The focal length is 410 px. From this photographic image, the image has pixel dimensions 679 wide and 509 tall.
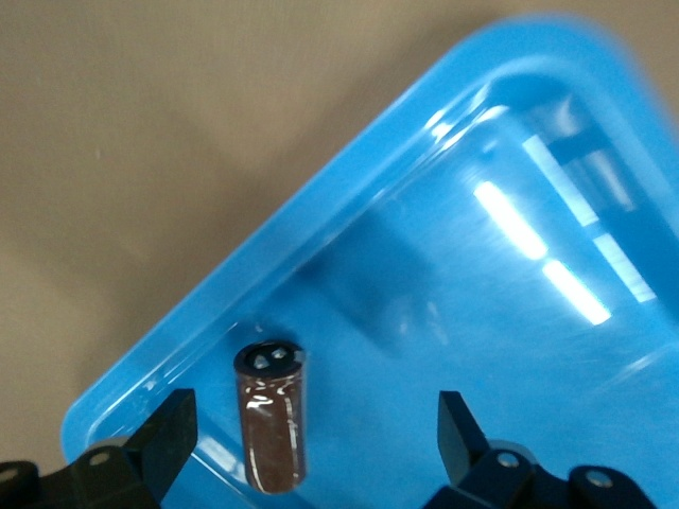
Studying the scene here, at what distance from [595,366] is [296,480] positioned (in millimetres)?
140

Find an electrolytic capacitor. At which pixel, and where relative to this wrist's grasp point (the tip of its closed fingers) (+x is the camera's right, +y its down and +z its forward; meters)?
(273, 416), offset (-0.017, 0.000, -0.003)

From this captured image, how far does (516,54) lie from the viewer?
0.115m

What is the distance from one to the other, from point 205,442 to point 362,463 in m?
0.080

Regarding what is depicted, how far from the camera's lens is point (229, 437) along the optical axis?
0.671 ft

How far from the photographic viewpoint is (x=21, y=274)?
184mm

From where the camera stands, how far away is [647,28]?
13.9 centimetres

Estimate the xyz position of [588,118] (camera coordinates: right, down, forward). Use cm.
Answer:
(7.5, -4.3, 12.5)

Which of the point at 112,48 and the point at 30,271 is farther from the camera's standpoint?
the point at 30,271

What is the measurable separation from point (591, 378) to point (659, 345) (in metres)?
0.030

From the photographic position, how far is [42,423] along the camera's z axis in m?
0.212

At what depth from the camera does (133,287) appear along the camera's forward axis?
0.598ft

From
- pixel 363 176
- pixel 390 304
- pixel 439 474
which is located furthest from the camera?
pixel 439 474

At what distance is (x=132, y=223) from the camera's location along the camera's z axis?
0.565ft

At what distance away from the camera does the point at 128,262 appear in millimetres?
178

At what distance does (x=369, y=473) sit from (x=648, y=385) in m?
0.136

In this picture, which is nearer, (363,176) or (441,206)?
(363,176)

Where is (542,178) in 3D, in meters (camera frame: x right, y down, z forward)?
(0.075, -0.030, 0.154)
